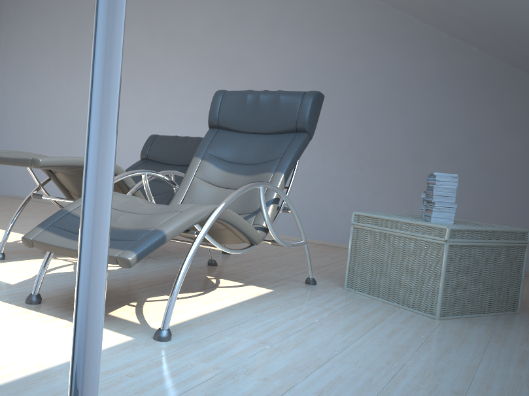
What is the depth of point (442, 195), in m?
3.365
